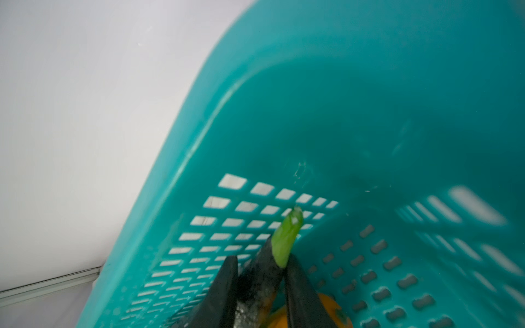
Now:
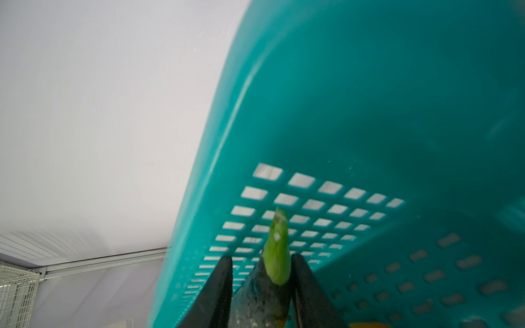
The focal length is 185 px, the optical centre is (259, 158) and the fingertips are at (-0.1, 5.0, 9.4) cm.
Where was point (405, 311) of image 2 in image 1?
[337, 292]
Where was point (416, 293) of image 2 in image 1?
[345, 276]
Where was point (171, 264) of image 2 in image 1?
[111, 282]
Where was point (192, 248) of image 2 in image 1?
[138, 265]
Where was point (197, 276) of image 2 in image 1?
[140, 296]
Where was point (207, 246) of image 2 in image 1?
[157, 261]
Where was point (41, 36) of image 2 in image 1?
out of view
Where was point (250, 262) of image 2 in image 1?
[204, 271]
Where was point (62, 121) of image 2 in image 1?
out of view
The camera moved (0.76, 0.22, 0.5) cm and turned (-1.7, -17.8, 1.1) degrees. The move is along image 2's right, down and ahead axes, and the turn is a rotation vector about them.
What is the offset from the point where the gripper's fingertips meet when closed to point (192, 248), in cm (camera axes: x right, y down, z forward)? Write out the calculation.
Same point in image 1: (138, 265)
Lens distortion: small
Corrected for the turn = (138, 265) rotated by (1.7, 17.8, -1.1) degrees = (211, 246)
Shift in x = 211 - 192 = 19 px
Pixels from centre = 211 - 259 = -48 px
Depth = (focal length × move right - pixels from centre × move ahead) / shift = (185 × 0.76 - (-48) × 0.5) / 19 = (140.6 - (-24)) / 19 = 164.6 / 19 = 8.7 cm
Right of the camera ≈ -3.1 cm
Down from the camera ≈ 3.9 cm
Offset = (right, down, depth) - fingertips = (-3.1, 3.9, 8.7) - (-0.1, 5.0, 9.4) = (-3.0, -1.1, -0.7) cm
If I closed now, would that point be between the fingertips? maybe
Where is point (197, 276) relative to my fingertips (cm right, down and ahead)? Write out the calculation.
Same point in image 1: (140, 296)
Lens distortion: small
Corrected for the turn = (140, 296) rotated by (1.7, 17.8, -1.1) degrees = (213, 272)
Shift in x = 213 - 197 = 16 px
Pixels from centre = 213 - 259 = -46 px
Depth = (focal length × move right - pixels from centre × move ahead) / shift = (185 × 0.76 - (-46) × 0.5) / 16 = (140.6 - (-23)) / 16 = 163.6 / 16 = 10.2 cm
Right of the camera ≈ -3.4 cm
Down from the camera ≈ 6.1 cm
Offset = (right, down, depth) - fingertips = (-3.4, 6.1, 10.2) - (-0.1, 5.0, 9.4) = (-3.3, 1.1, 0.8) cm
If I closed now, would that point be between the fingertips? maybe
